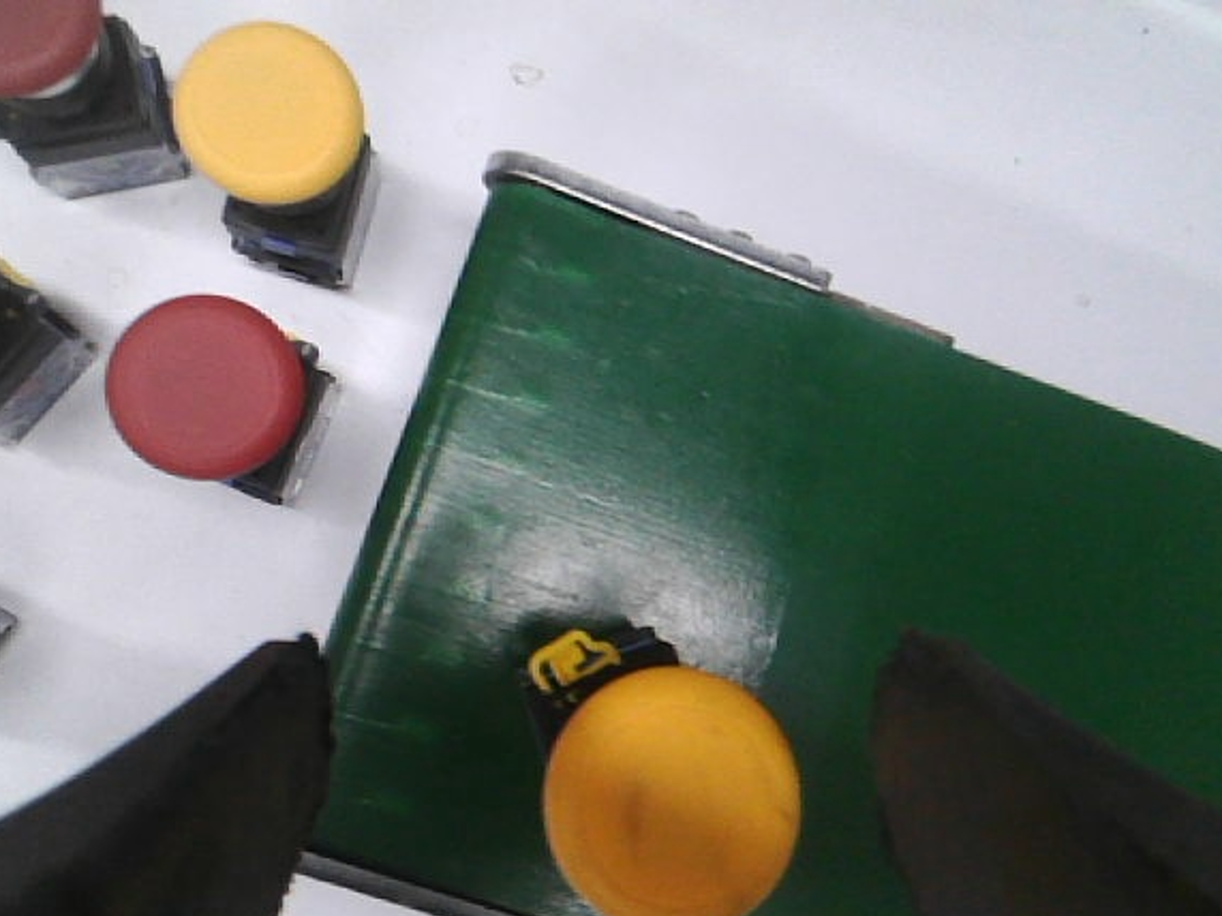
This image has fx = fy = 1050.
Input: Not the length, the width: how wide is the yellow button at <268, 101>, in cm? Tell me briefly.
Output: To grasp the yellow button at <268, 101>, the gripper must open about 3.8 cm.
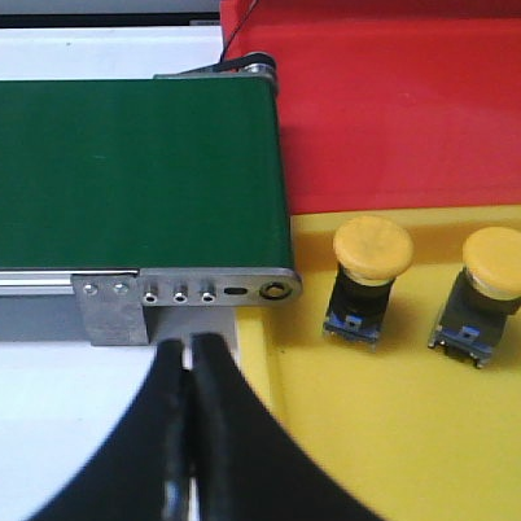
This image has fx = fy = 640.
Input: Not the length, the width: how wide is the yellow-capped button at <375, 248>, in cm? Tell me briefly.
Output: To grasp the yellow-capped button at <375, 248>, the gripper must open about 3.7 cm.
